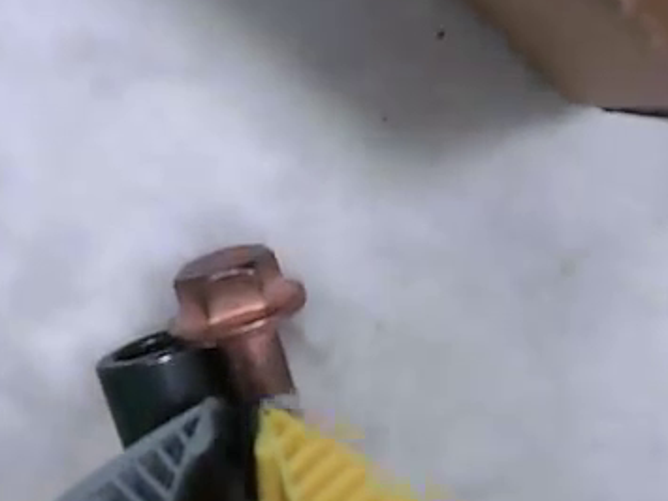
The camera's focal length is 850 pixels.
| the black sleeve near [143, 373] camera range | 5 inches |
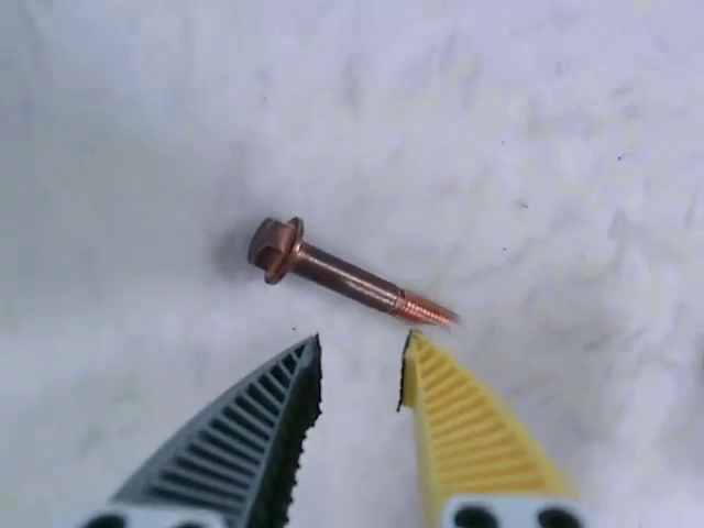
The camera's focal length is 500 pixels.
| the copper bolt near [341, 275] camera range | 6 inches |
